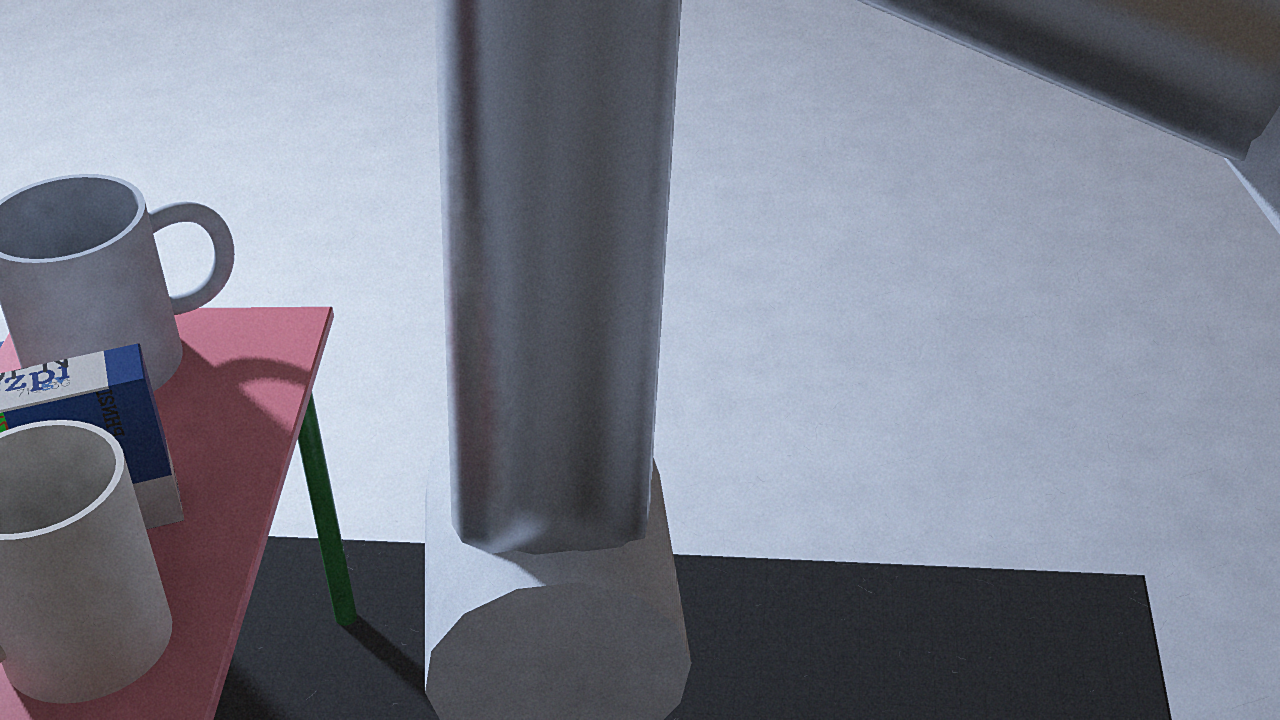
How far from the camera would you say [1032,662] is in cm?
91.6

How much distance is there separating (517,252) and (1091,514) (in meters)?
1.533

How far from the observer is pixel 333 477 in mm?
2071

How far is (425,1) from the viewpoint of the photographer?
311.7 cm

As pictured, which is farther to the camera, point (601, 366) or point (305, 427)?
point (305, 427)

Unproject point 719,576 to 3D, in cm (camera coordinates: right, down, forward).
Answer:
(4.6, 12.5, 97.7)

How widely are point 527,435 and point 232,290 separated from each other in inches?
73.75

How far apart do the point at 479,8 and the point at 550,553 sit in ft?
0.730

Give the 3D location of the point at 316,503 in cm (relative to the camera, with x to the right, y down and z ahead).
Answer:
(-17.3, 7.7, 90.0)

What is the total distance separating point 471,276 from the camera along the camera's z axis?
1.903 ft

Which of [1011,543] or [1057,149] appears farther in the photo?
[1057,149]

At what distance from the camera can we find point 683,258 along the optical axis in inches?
95.27

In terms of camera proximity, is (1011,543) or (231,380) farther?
(1011,543)

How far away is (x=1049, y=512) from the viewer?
197.5cm

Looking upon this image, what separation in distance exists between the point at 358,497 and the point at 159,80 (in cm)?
119.0

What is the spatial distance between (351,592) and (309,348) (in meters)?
0.177

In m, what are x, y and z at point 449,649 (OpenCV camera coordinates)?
(-0.073, 0.111, 0.645)

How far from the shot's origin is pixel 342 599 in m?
0.944

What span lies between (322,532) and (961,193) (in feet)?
5.831

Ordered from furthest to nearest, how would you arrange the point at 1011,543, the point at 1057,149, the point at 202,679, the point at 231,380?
the point at 1057,149
the point at 1011,543
the point at 231,380
the point at 202,679

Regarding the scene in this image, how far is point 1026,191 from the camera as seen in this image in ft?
8.291

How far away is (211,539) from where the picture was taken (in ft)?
2.390

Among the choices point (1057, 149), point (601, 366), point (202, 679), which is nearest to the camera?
point (601, 366)
